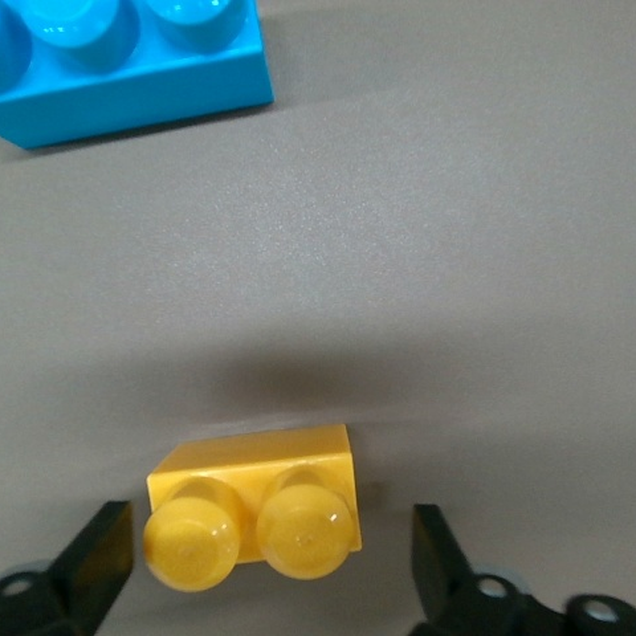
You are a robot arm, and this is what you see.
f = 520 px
Getting the TCP in line with the blue brick near (44, 72) takes six centimetres left and fourteen centimetres up.
In the gripper's camera frame, the direction toward the yellow block near (268, 496) is up.
